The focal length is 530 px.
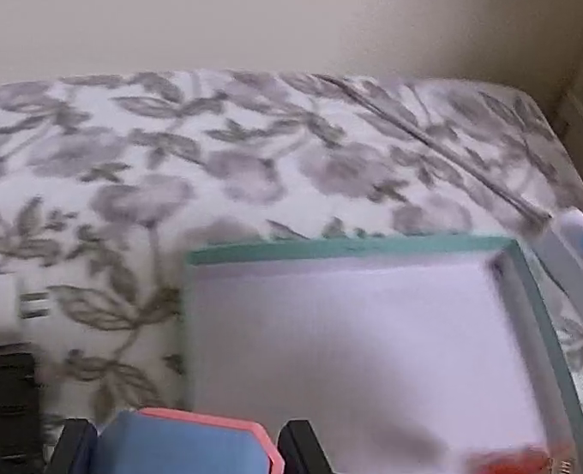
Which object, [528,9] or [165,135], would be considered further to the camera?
[528,9]

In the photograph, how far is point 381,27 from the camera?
486 millimetres

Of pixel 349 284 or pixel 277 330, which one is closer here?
pixel 277 330

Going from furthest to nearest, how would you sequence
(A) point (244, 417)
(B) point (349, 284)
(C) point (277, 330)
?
(B) point (349, 284) → (C) point (277, 330) → (A) point (244, 417)

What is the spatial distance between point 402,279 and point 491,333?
7.1cm

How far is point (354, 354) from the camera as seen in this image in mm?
305

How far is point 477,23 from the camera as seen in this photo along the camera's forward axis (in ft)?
1.622

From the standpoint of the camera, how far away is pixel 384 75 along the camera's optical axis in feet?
1.717

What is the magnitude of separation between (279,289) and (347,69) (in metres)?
0.281

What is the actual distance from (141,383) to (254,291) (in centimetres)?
8.8

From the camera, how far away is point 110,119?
0.410 metres

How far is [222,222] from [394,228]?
0.122 meters

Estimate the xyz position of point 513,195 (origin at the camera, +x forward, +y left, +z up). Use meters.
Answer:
(0.411, -0.186, 0.038)

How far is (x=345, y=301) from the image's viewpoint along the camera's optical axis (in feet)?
1.073

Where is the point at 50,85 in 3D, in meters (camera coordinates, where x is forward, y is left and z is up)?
(0.432, 0.213, 0.145)

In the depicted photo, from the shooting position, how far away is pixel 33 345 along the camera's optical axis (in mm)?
279

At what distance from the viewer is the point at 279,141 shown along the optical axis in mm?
415

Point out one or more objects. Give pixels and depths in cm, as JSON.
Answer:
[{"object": "teal-rimmed box lid", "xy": [556, 365], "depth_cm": 29.9}]
